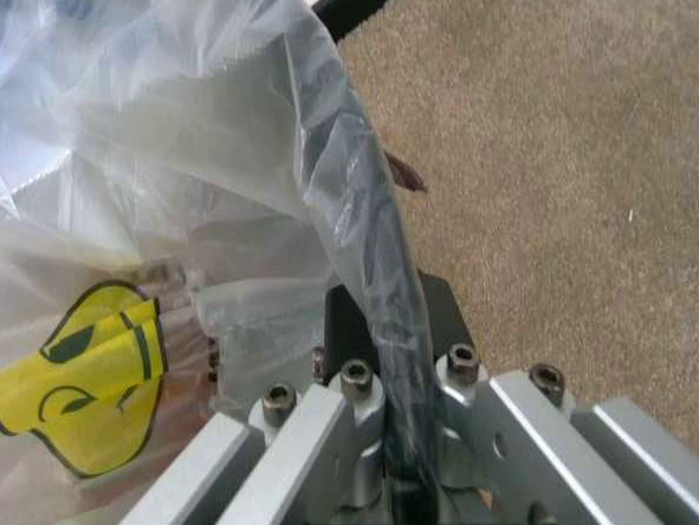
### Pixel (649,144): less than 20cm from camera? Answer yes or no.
No.

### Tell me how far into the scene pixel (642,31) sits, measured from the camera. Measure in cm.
36.1cm.

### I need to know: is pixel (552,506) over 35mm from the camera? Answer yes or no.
Yes.

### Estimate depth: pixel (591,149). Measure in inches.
14.0in.

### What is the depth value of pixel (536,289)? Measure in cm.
34.7cm.

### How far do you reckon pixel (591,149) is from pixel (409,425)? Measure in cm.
35.3cm.

